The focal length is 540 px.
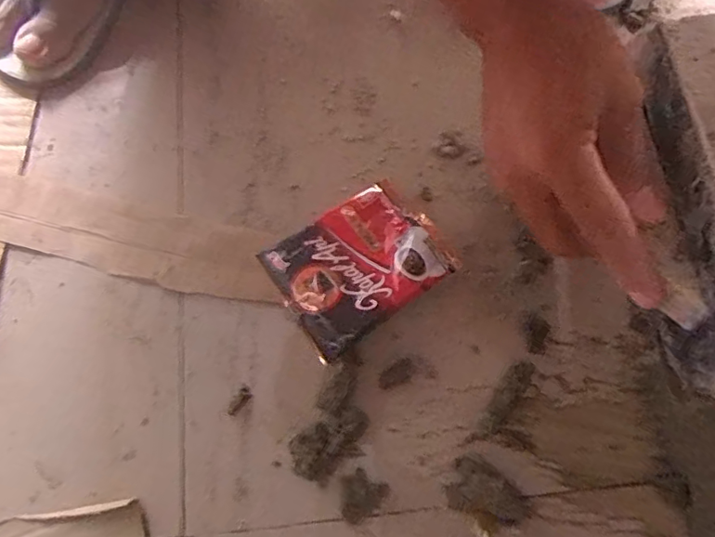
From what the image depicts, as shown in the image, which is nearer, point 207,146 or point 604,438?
point 604,438

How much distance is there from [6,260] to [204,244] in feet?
0.43

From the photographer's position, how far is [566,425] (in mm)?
338

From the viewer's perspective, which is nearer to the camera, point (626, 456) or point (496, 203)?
point (626, 456)

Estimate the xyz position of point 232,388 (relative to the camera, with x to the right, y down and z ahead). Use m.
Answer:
(-0.078, 0.075, 0.336)

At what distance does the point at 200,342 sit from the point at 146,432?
62 mm

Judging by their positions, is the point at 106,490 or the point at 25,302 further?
the point at 25,302

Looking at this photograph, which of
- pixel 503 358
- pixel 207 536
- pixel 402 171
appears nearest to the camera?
pixel 207 536

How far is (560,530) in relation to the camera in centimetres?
31.8

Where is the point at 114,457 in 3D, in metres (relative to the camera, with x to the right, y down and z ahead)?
(-0.147, 0.114, 0.325)

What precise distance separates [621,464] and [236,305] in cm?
26.2

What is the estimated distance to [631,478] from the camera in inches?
12.88

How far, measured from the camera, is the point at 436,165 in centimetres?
39.3

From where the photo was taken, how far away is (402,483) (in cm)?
32.3

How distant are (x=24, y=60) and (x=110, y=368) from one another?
232 mm

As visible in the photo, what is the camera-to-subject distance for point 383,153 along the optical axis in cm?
39.1

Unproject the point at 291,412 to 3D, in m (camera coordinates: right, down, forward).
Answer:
(-0.041, 0.089, 0.330)

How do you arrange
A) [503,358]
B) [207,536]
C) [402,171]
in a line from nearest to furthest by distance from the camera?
1. [207,536]
2. [503,358]
3. [402,171]

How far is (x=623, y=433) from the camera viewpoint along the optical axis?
0.34 metres

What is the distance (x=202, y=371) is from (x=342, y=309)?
0.319 ft

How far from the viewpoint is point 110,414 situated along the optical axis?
333 mm

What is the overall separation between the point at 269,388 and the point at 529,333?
172 mm

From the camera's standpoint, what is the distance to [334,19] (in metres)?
0.43
